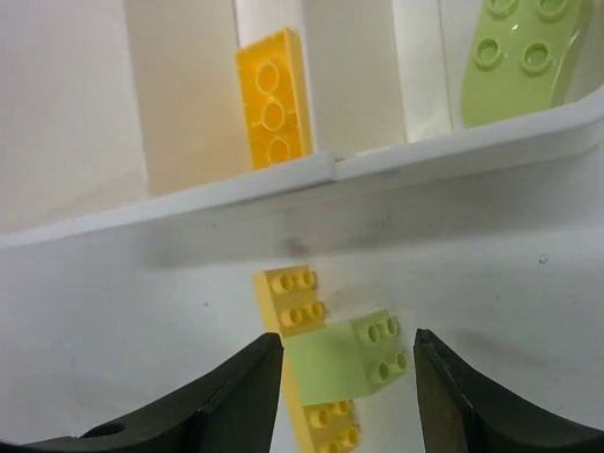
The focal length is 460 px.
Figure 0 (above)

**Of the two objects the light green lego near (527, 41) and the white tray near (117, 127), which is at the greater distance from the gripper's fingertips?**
The white tray.

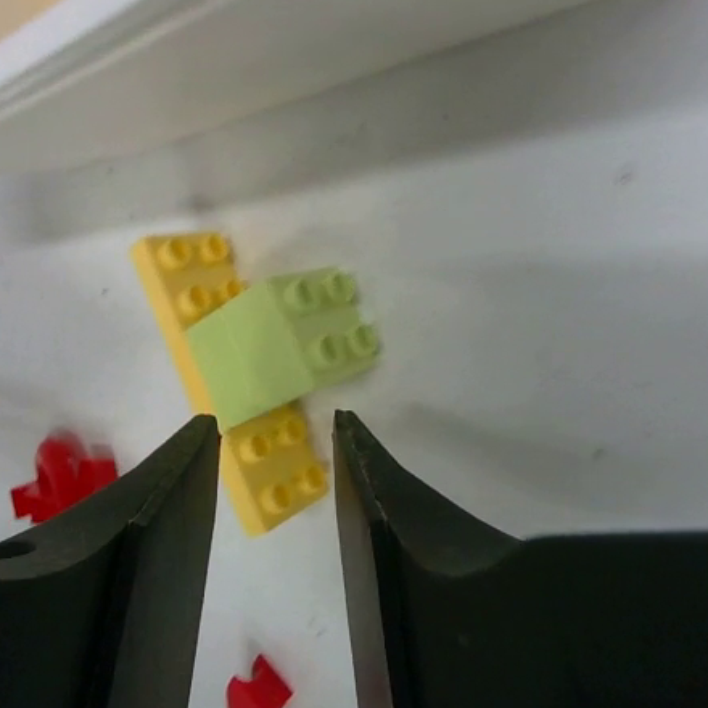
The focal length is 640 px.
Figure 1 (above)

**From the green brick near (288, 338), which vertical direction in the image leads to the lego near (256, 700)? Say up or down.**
Down.

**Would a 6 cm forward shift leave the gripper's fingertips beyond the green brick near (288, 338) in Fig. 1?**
Yes.

